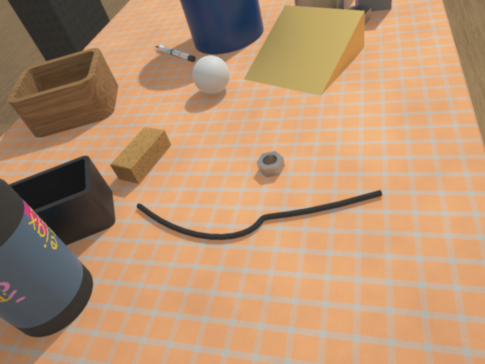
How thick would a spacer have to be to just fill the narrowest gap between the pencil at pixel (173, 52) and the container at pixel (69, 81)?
79 millimetres

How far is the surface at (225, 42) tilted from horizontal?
90 deg

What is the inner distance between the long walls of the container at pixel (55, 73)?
70 millimetres

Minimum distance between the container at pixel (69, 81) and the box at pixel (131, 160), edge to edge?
87 millimetres

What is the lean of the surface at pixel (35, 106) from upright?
0 deg

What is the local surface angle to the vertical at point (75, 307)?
0 deg

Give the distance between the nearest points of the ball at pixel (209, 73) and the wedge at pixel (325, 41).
19 millimetres

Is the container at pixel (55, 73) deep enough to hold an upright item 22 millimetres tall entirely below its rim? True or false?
True

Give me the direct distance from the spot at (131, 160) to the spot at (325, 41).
233 millimetres

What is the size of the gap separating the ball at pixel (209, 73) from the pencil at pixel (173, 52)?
64 millimetres

